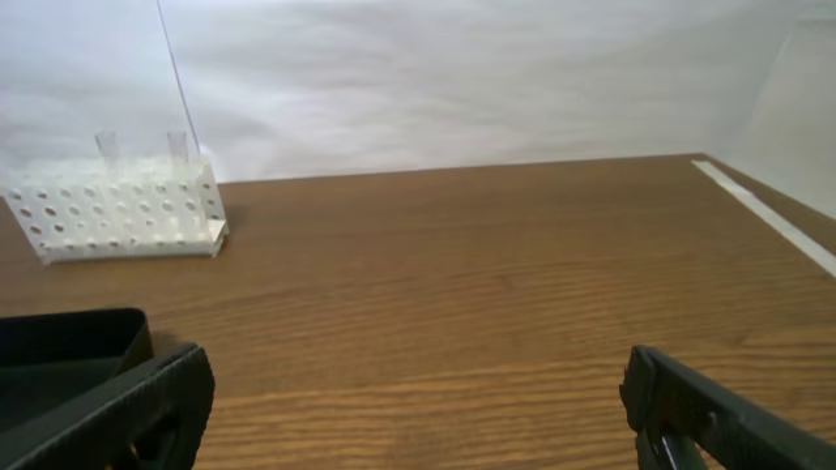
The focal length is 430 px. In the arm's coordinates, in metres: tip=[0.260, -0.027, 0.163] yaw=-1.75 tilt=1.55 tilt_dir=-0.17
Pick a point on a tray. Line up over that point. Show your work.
Tray: pixel (65, 346)
Spot straight below the gripper: below the picture
Error right in the picture ≈ -0.270 m
Error up in the picture ≈ 0.161 m
Picture right, in the arm's axes = (cos(yaw), sin(yaw)) = (cos(-1.75), sin(-1.75)) = (-0.178, -0.984)
Picture up, in the arm's axes = (-sin(yaw), cos(yaw)) = (0.984, -0.178)
Move = error right × picture right + error up × picture up = -0.270 × (-0.178, -0.984) + 0.161 × (0.984, -0.178) = (0.206, 0.237) m
Goal = tip + move = (0.260, -0.027) + (0.206, 0.237) = (0.466, 0.210) m
Length of the move = √(0.206² + 0.237²) = 0.314 m
Lined up before the move (within 0.02 m)? 0.314 ≥ 0.02, so no
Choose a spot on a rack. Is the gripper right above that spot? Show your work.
Rack: pixel (118, 208)
Spot straight below the gripper: below the picture
Error right in the picture ≈ -0.304 m
Error up in the picture ≈ 0.303 m
Picture right, in the arm's axes = (cos(yaw), sin(yaw)) = (cos(-1.75), sin(-1.75)) = (-0.178, -0.984)
Picture up, in the arm's axes = (-sin(yaw), cos(yaw)) = (0.984, -0.178)
Move = error right × picture right + error up × picture up = -0.304 × (-0.178, -0.984) + 0.303 × (0.984, -0.178) = (0.352, 0.245) m
Goal = tip + move = (0.260, -0.027) + (0.352, 0.245) = (0.612, 0.218) m
Length of the move = √(0.352² + 0.245²) = 0.429 m
Lined up (within 0.02 m)? 0.429 ≥ 0.02, so no
